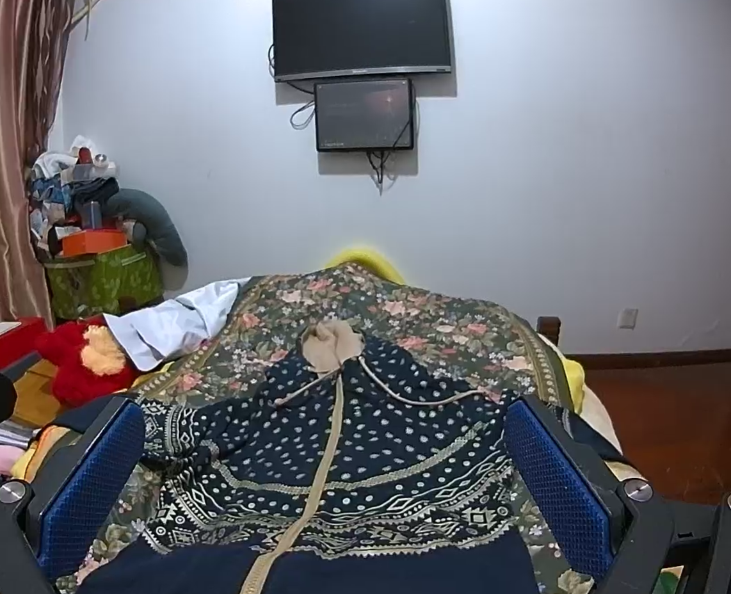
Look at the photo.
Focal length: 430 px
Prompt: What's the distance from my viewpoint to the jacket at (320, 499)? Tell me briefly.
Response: Relative to the camera, the jacket at (320, 499) sits at a depth of 43.8 centimetres.

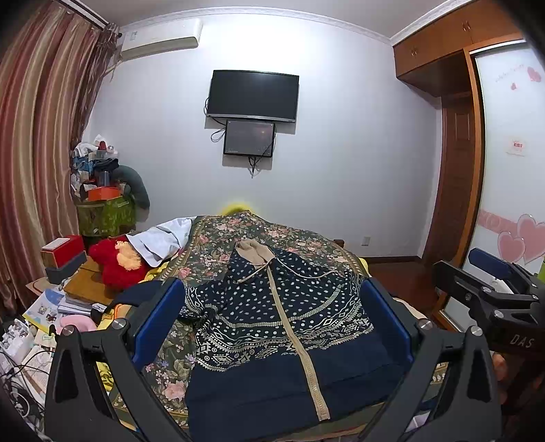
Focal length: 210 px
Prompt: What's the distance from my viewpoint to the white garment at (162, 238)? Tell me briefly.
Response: Relative to the camera, the white garment at (162, 238) sits at a depth of 84.0 centimetres.

